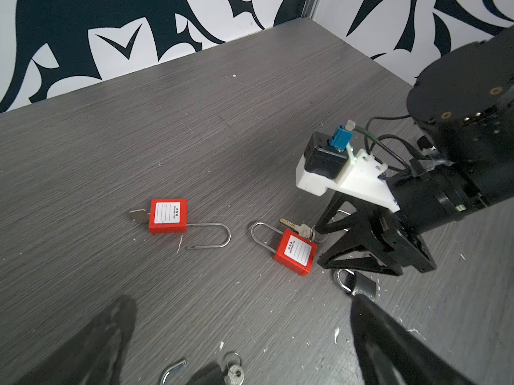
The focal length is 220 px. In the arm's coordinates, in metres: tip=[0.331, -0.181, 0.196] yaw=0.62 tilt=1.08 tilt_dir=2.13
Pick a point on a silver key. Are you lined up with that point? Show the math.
Silver key: pixel (236, 373)
Spot straight below the gripper: (217, 334)
Gap right in the image ≈ 0.021 m
Gap up in the image ≈ -0.032 m
Image right, in the arm's axes = (cos(yaw), sin(yaw)) = (cos(0.62), sin(0.62)) = (0.814, 0.581)
Image up, in the arm's axes = (-sin(yaw), cos(yaw)) = (-0.581, 0.814)
Move = gap right × image right + gap up × image up = 0.021 × (0.814, 0.581) + (-0.032) × (-0.581, 0.814) = (0.036, -0.014) m
Target = tip + move = (0.331, -0.181) + (0.036, -0.014) = (0.367, -0.195) m
Length of the move = √(0.036² + (-0.014)²) = 0.039 m
Lined up (within 0.02 m)? 0.039 ≥ 0.02, so no
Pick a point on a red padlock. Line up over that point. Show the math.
Red padlock: pixel (296, 250)
Spot straight below the gripper: (217, 334)
Gap right in the image ≈ 0.096 m
Gap up in the image ≈ 0.083 m
Image right, in the arm's axes = (cos(yaw), sin(yaw)) = (cos(0.62), sin(0.62)) = (0.814, 0.581)
Image up, in the arm's axes = (-sin(yaw), cos(yaw)) = (-0.581, 0.814)
Move = gap right × image right + gap up × image up = 0.096 × (0.814, 0.581) + 0.083 × (-0.581, 0.814) = (0.030, 0.123) m
Target = tip + move = (0.331, -0.181) + (0.030, 0.123) = (0.361, -0.058) m
Length of the move = √(0.030² + 0.123²) = 0.127 m
Lined up before moving (within 0.02 m)? 0.127 ≥ 0.02, so no
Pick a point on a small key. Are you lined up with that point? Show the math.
Small key: pixel (303, 230)
Spot straight below the gripper: (217, 334)
Gap right in the image ≈ 0.118 m
Gap up in the image ≈ 0.119 m
Image right, in the arm's axes = (cos(yaw), sin(yaw)) = (cos(0.62), sin(0.62)) = (0.814, 0.581)
Image up, in the arm's axes = (-sin(yaw), cos(yaw)) = (-0.581, 0.814)
Move = gap right × image right + gap up × image up = 0.118 × (0.814, 0.581) + 0.119 × (-0.581, 0.814) = (0.027, 0.165) m
Target = tip + move = (0.331, -0.181) + (0.027, 0.165) = (0.358, -0.016) m
Length of the move = √(0.027² + 0.165²) = 0.167 m
Lined up (within 0.02 m)? 0.167 ≥ 0.02, so no
